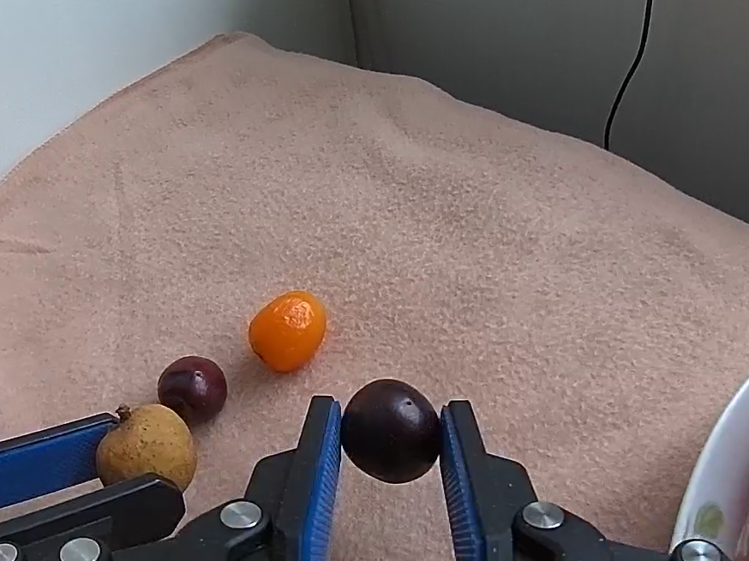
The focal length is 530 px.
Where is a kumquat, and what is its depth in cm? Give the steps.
Location: (287, 330)
Endpoints: (259, 359), (321, 302)
Span in pixels = √((321 - 259)² + (359 - 302)²) = 84 px
Physical span ≈ 2.9 cm
Distance from the camera = focal length × physical span / span in pixels = 530 × 2.9 / 84 = 18.3 cm
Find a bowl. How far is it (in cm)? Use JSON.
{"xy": [715, 468], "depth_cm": 11.2}
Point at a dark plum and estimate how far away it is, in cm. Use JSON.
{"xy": [390, 430], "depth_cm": 11.2}
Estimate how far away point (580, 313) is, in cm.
18.1
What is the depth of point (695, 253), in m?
0.191
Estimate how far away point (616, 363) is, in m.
0.167
